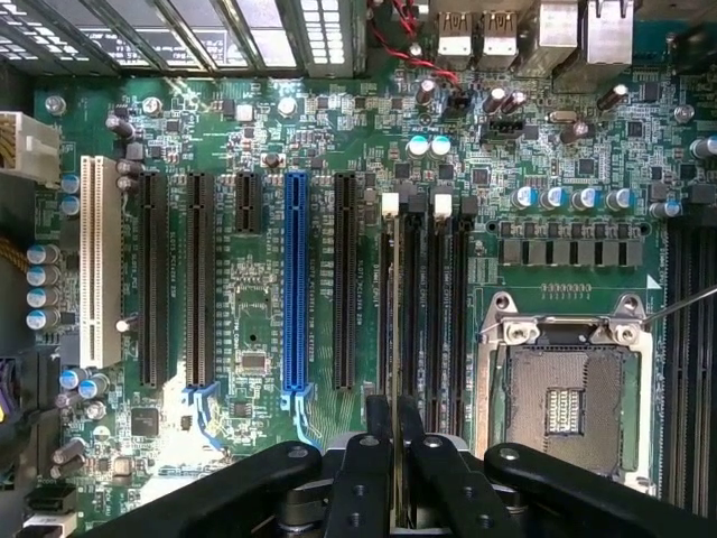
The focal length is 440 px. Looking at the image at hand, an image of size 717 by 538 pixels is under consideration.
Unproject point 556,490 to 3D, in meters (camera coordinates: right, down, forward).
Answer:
(0.040, 0.043, 0.087)

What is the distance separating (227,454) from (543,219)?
172 millimetres

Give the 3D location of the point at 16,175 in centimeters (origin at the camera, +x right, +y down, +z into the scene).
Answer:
(-13.4, -3.9, 17.1)

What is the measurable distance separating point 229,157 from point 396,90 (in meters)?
0.08

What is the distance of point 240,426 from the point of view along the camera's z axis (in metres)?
0.19

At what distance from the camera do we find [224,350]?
192 mm

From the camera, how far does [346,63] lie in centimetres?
17.6

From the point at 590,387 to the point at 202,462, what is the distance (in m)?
0.17

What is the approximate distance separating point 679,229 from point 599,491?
148mm

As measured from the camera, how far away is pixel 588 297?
19.0cm

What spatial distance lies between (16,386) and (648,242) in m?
0.26

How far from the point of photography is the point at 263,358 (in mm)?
192

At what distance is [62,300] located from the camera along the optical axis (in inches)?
7.46

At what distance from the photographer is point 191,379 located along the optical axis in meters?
0.18

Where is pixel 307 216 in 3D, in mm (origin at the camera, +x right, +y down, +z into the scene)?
(-21, -24, 186)

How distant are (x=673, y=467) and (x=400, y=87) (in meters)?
0.20

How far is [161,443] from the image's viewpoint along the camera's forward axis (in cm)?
19.2

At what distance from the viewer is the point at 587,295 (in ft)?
0.62
